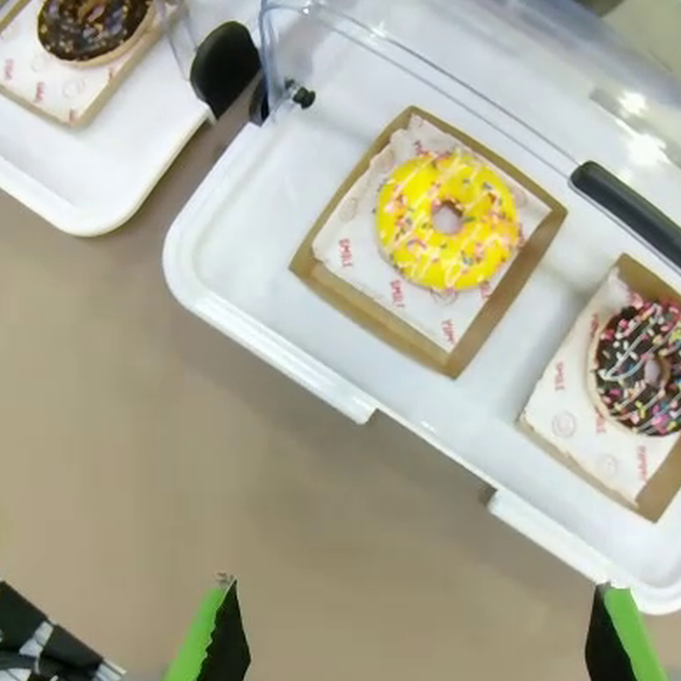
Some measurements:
Q: If you stood in front of the camera looking at it, would the dark sprinkled donut at 84,23 be on your left?
A: no
Q: In a left-right flipped copy of this picture, which side would the yellow donut at 439,260 be on relative to the dark sprinkled donut at 84,23, left or right?
A: left
